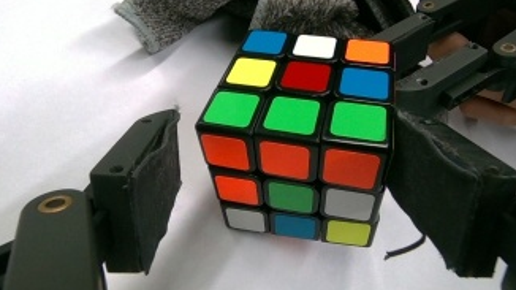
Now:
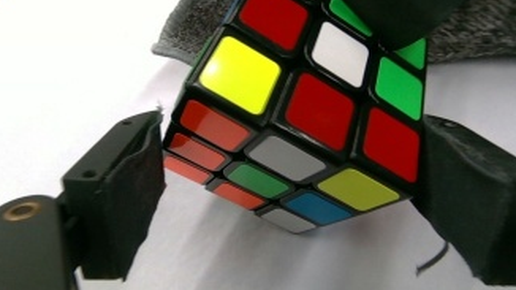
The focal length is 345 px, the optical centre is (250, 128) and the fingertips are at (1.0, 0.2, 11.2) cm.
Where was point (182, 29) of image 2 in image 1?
[147, 1]
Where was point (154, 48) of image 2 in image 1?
[117, 7]
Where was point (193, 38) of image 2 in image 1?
[153, 15]
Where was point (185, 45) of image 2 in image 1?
[146, 17]
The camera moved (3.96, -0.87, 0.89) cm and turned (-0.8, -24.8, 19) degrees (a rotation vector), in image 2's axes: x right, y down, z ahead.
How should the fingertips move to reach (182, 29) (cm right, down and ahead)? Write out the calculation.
Same point in image 1: (147, 1)
Lens distortion: small
With the camera's turn undone = (147, 1) rotated by (0.8, 24.8, -19) degrees = (262, 17)
Disparity in x = 262 - 182 = 80 px
Pixels from centre = 262 - 250 = 12 px
Depth = (focal length × move right - pixels from centre × move ahead) / disparity = (345 × 3.96 - 12 × 0.89) / 80 = (1366.2 - 10.68) / 80 = 1355.52 / 80 = 16.9 cm
Right of the camera = (x - centre x) × depth / focal length = (182 - 250) × 16.9 / 345 = -3.3 cm
Down from the camera = (y - centre y) × depth / focal length = (29 - 128) × 16.9 / 345 = -4.8 cm
Offset = (right, down, depth) - fingertips = (-3.3, -4.8, 16.9) - (1.0, 0.2, 11.2) = (-4.3, -5.0, 5.7) cm
Is that point where the fingertips would close? no
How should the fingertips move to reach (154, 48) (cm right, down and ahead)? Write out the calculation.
Same point in image 1: (117, 7)
Lens distortion: small
With the camera's turn undone = (117, 7) rotated by (0.8, 24.8, -19) degrees = (240, 35)
Disparity in x = 240 - 154 = 86 px
Pixels from centre = 240 - 250 = -10 px
Depth = (focal length × move right - pixels from centre × move ahead) / disparity = (345 × 3.96 - (-10) × 0.89) / 86 = (1366.2 - (-8.9)) / 86 = 1375.1 / 86 = 16.0 cm
Right of the camera = (x - centre x) × depth / focal length = (154 - 250) × 16.0 / 345 = -4.5 cm
Down from the camera = (y - centre y) × depth / focal length = (48 - 128) × 16.0 / 345 = -3.7 cm
Offset = (right, down, depth) - fingertips = (-4.5, -3.7, 16.0) - (1.0, 0.2, 11.2) = (-5.5, -3.9, 4.8) cm
Is that point where the fingertips would close? no
